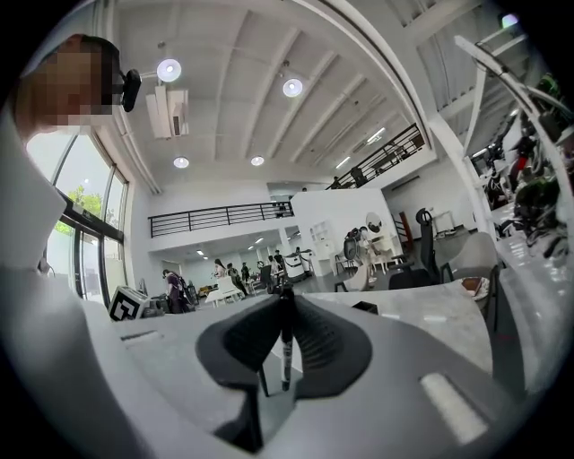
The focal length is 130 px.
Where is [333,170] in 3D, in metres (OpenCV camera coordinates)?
(3.206, -4.162, 8.924)

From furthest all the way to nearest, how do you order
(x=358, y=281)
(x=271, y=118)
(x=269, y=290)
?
(x=271, y=118) → (x=269, y=290) → (x=358, y=281)

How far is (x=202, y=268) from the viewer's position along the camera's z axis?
676.8cm

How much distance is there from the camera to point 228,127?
14.170 feet

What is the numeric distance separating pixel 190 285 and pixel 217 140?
23.798 ft

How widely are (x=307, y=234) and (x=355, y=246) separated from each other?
3186 mm

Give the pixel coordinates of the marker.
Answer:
[285,345]

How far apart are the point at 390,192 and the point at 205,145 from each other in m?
7.830

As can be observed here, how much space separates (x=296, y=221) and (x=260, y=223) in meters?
1.693

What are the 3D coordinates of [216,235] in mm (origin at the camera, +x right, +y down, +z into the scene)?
(-2728, 238, 4798)

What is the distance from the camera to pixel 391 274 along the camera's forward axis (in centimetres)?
254.1

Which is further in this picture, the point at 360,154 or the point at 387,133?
the point at 360,154

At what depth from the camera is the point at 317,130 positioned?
5.544 meters

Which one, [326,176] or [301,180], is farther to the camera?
[326,176]

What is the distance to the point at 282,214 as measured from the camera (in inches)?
255.85

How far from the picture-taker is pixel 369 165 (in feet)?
16.318

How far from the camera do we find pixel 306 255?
215.72 inches

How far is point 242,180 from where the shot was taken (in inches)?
233.66
